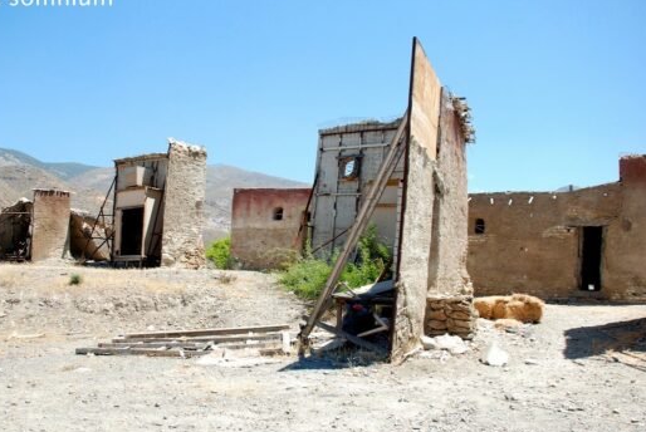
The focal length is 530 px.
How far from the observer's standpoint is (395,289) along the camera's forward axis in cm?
708

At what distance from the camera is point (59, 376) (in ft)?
22.4

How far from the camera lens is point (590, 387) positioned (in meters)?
6.02

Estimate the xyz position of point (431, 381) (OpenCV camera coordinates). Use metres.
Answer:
(1.32, 2.01, 6.41)

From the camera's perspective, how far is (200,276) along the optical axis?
46.7ft

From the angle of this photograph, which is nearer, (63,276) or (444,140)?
(444,140)

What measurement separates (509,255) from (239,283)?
26.8 feet

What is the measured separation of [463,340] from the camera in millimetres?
8262

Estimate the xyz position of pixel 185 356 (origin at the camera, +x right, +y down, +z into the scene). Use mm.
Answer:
(-2120, 2159, 7980)

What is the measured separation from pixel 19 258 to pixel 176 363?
12.4m

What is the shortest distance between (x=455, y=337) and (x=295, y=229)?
41.3 feet

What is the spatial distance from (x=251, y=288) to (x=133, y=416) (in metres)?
8.67

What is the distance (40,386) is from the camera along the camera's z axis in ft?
20.4

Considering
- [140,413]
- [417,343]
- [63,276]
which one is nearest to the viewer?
[140,413]

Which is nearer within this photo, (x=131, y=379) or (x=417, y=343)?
(x=131, y=379)

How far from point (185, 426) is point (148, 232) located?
40.4ft

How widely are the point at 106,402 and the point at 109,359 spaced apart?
8.26 ft

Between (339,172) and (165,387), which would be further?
(339,172)

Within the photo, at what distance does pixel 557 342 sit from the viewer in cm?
876

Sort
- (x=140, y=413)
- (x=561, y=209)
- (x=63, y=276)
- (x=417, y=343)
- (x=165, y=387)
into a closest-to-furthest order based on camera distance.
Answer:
1. (x=140, y=413)
2. (x=165, y=387)
3. (x=417, y=343)
4. (x=63, y=276)
5. (x=561, y=209)

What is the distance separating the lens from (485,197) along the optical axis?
16566 millimetres

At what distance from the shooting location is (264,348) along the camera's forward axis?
27.4 feet

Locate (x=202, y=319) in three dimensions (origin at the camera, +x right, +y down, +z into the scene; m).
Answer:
(-2.69, 2.32, 11.64)
